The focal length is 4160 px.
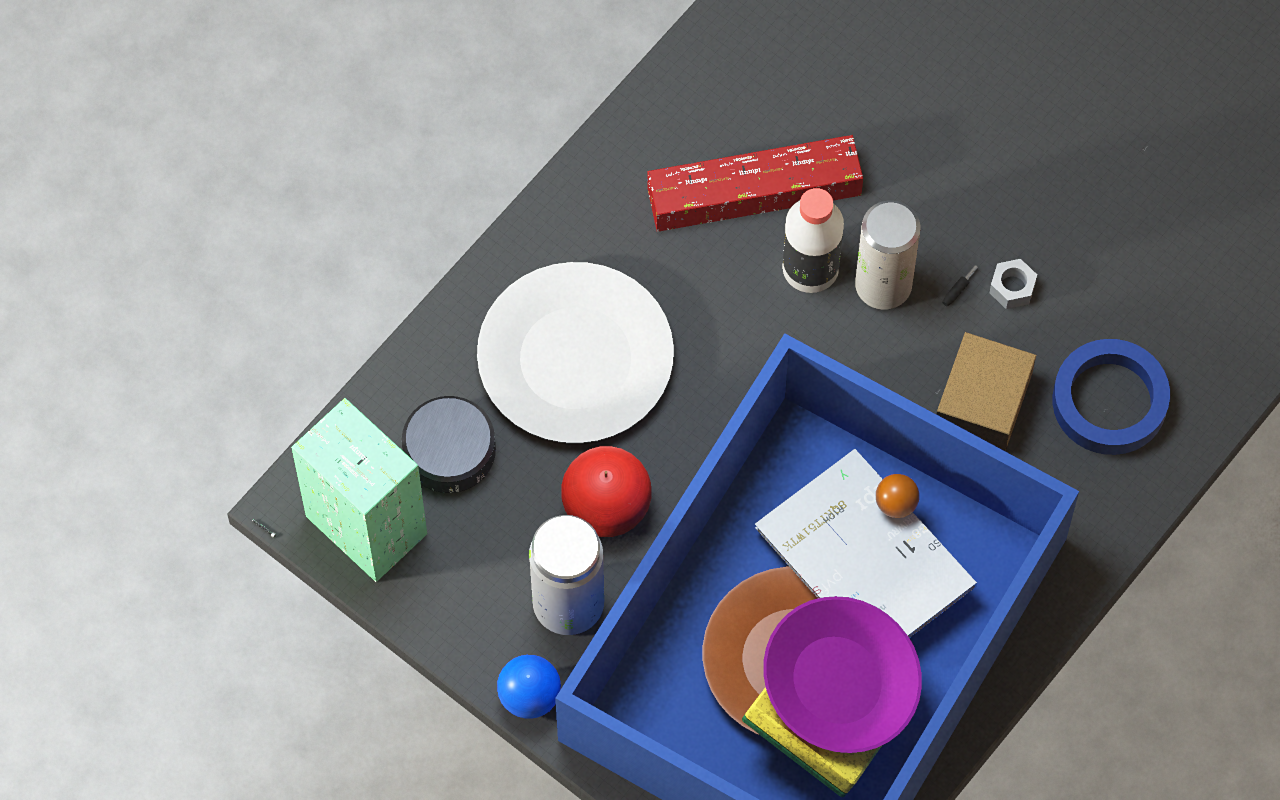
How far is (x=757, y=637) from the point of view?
3.743 metres

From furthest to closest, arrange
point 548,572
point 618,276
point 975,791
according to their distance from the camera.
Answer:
point 975,791 > point 618,276 > point 548,572

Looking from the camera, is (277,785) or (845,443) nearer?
(845,443)

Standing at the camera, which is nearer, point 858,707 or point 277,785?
point 858,707

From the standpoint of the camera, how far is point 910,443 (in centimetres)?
376.5

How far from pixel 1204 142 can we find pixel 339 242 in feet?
4.154

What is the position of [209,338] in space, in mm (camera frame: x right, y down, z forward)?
(-497, -71, 4797)

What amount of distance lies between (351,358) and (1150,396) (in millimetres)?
1245

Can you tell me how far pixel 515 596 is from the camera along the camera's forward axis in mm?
3765

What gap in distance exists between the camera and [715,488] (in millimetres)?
3743

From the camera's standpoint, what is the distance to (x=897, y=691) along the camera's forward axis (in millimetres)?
3668

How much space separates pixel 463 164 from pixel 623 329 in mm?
1060

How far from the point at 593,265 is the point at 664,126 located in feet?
0.552

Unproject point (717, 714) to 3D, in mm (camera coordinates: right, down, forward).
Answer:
(69, 281, 3719)

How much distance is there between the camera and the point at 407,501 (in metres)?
3.678

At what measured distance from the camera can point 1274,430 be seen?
4.753 metres

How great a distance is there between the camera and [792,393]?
381.7 centimetres
